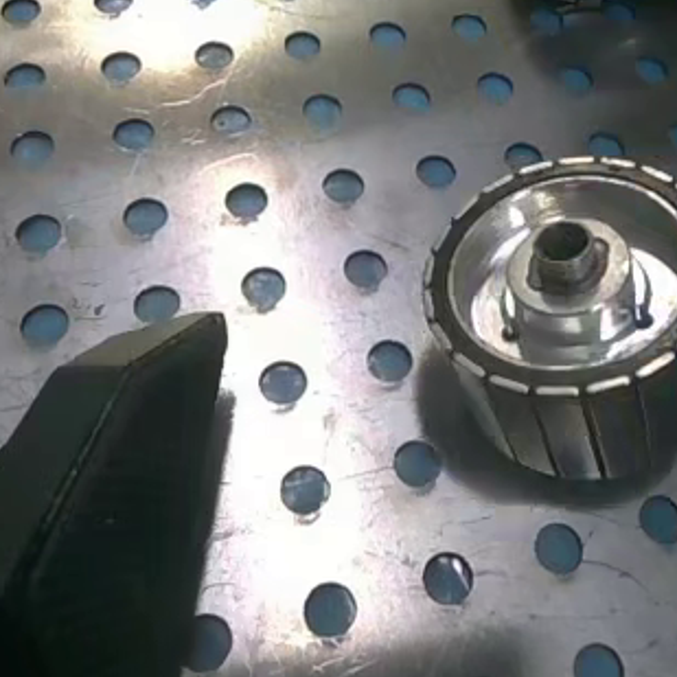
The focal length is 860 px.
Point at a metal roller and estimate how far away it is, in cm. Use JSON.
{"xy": [579, 277], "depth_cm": 9.5}
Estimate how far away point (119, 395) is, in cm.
7.6
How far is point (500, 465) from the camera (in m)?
0.115
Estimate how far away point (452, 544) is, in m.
0.109
